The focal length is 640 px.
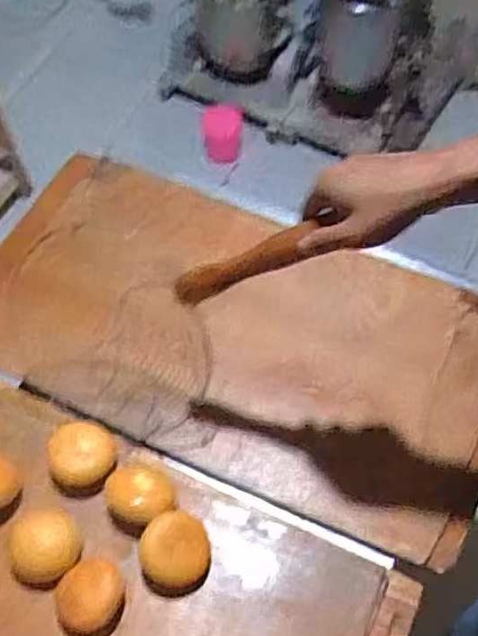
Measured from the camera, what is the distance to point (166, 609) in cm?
70.5

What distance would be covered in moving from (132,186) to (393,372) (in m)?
0.513

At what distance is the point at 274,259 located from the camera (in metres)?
0.657

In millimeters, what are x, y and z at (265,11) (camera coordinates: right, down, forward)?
(91, -939, 2340)

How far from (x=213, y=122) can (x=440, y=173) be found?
2.018m

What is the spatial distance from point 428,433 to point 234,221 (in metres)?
0.457

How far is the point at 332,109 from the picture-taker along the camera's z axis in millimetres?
2425

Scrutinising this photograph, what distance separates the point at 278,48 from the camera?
2459 millimetres

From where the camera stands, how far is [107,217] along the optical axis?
1.107 m

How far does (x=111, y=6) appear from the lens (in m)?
2.677

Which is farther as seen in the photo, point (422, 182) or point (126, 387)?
point (126, 387)

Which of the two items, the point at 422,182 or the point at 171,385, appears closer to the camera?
the point at 422,182

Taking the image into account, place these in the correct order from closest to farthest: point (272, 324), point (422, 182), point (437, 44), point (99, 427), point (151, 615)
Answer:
point (422, 182) → point (151, 615) → point (99, 427) → point (272, 324) → point (437, 44)

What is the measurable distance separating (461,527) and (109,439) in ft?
1.514

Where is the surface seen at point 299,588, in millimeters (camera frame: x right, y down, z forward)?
(73, 321, 717)

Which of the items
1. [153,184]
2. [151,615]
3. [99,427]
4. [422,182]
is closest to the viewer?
[422,182]

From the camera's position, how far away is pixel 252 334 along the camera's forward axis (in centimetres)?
91.9

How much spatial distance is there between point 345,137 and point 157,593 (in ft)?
6.979

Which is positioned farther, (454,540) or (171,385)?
(171,385)

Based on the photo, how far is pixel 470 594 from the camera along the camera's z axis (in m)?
1.386

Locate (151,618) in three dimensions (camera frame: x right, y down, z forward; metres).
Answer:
(-0.103, 0.350, 0.701)

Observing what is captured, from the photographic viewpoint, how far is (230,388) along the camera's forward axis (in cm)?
87.3

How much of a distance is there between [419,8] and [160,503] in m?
1.905
